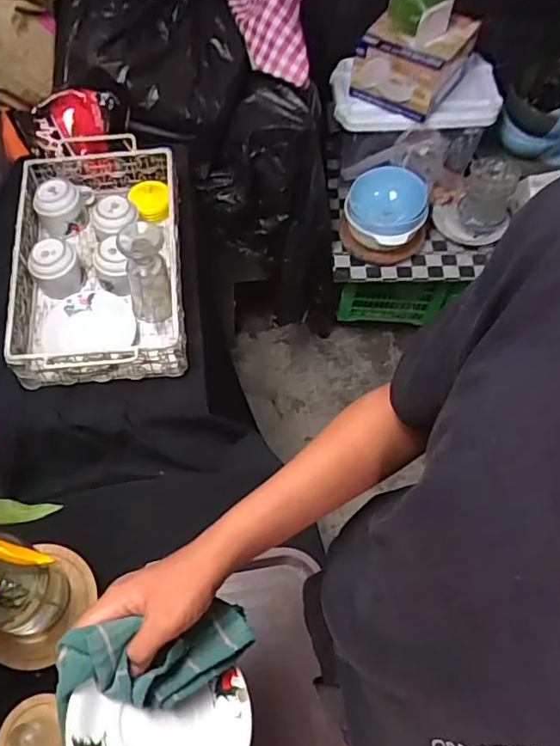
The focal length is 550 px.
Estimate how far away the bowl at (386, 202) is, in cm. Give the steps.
Edge pixels: (343, 207), (429, 207)
Real span ≈ 18.4 cm
Span in the image = 429 − 343 = 86 px
Distance = focal length × real span / span in the image = 550 × 18.4 / 86 = 117.7 cm
